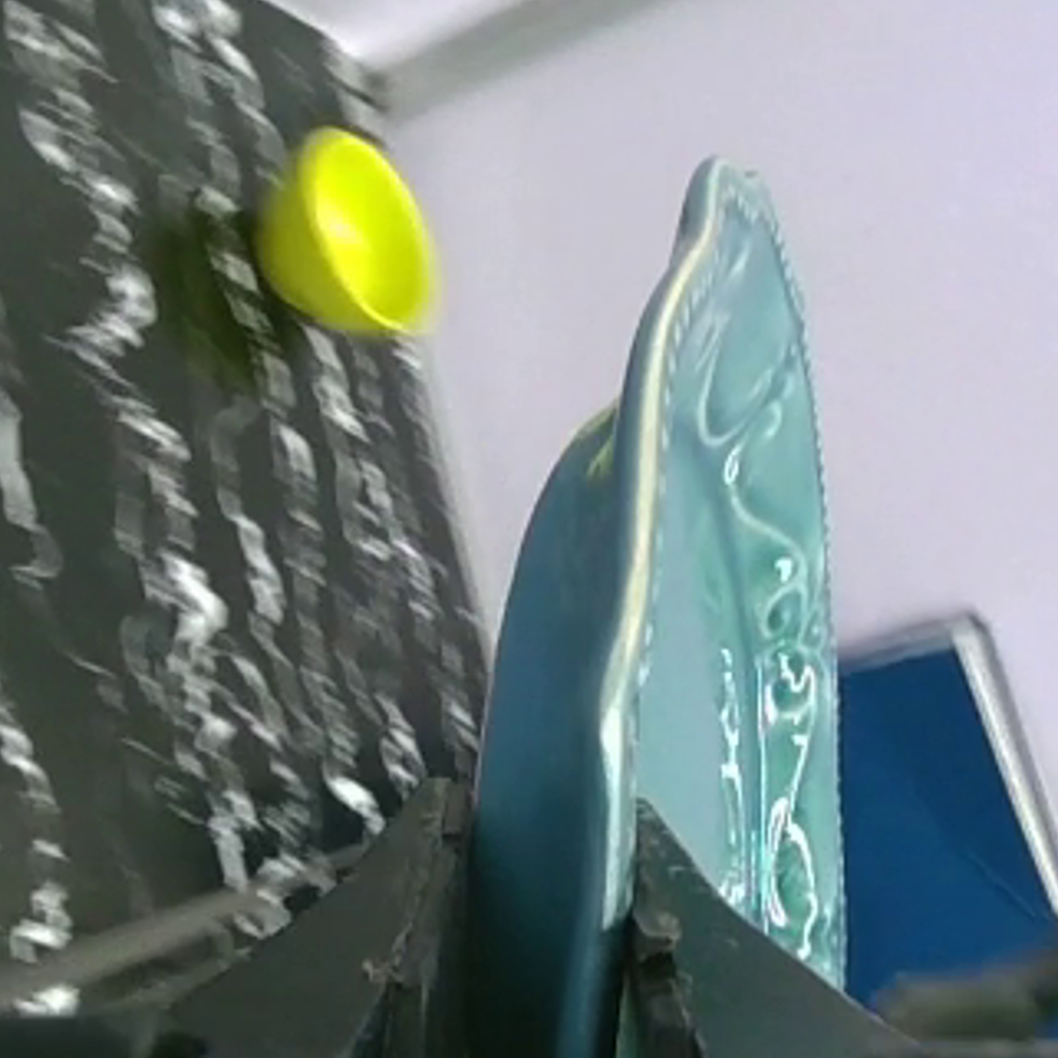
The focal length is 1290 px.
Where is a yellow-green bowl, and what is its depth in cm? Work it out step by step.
Position in the image: (344, 238)
Edges: (346, 133), (346, 331)
Apparent size = 331 - 133 = 198 px
Physical size ≈ 11.0 cm
Distance = focal length × physical size / apparent size = 1290 × 11.0 / 198 = 71.7 cm
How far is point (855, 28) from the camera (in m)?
0.78
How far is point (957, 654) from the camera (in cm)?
73.8
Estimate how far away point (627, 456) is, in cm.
13.3
